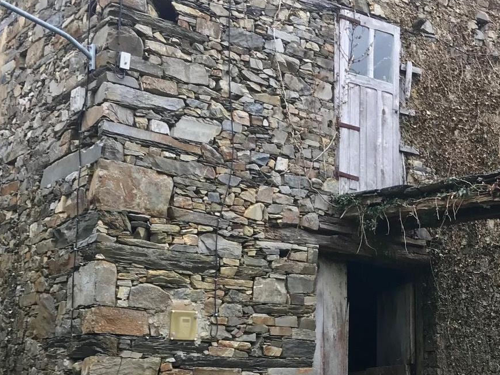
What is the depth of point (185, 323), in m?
6.965
